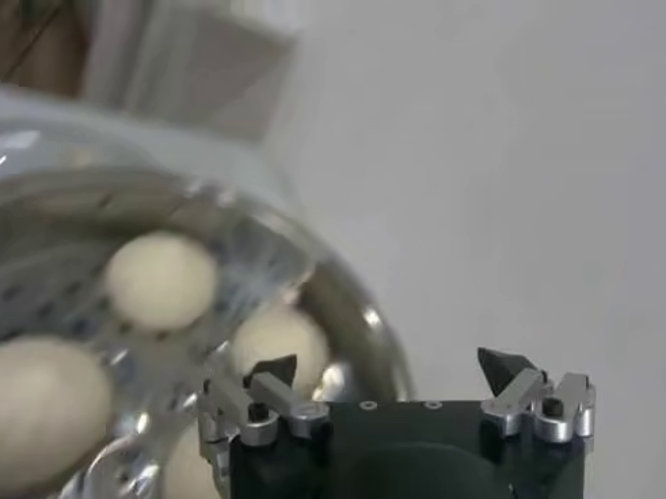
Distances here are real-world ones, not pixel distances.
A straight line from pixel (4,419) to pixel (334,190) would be 549 mm long.
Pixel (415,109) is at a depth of 606 mm.
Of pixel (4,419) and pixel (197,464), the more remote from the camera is pixel (197,464).
